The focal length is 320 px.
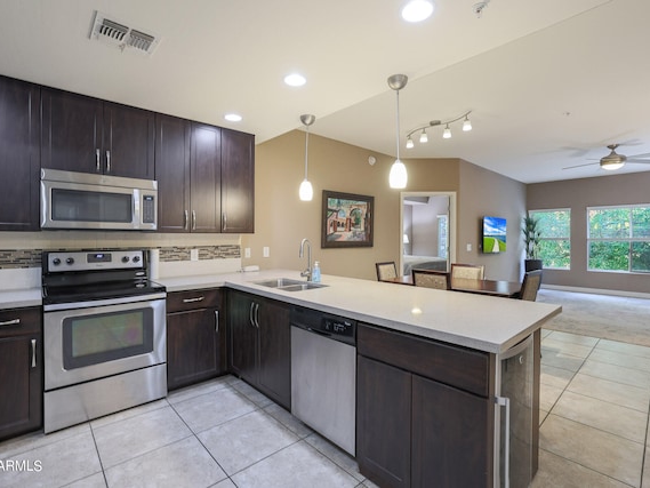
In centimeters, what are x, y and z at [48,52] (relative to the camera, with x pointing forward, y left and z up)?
(191, 162, 113)

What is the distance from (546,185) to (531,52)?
23.0 ft

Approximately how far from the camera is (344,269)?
4667 millimetres

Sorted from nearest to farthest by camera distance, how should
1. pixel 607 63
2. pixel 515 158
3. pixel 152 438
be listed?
1. pixel 152 438
2. pixel 607 63
3. pixel 515 158

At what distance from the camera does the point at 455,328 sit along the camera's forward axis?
1397 mm

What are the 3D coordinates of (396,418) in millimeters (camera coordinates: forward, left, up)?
(1550, -345, -835)

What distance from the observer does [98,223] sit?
99.1 inches

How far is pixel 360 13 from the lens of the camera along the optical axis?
157 centimetres

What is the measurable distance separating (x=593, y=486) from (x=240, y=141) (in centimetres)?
364

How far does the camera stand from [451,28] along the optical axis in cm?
167

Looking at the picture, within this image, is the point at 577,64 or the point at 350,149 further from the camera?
the point at 350,149

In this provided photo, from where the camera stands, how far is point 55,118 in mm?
2360

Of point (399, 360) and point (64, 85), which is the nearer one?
point (399, 360)

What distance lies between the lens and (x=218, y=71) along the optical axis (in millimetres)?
2156

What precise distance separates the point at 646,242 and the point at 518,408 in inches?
321

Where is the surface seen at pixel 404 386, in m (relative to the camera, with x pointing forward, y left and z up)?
(1.52, -0.38, -0.67)

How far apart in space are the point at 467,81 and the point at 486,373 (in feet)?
8.58

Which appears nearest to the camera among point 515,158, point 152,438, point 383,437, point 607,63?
point 383,437

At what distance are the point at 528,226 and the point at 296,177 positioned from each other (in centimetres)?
699

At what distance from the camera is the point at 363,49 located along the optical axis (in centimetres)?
188

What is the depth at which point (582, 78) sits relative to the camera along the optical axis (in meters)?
2.83

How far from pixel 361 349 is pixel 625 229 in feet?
27.9

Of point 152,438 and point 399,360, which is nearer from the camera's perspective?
point 399,360
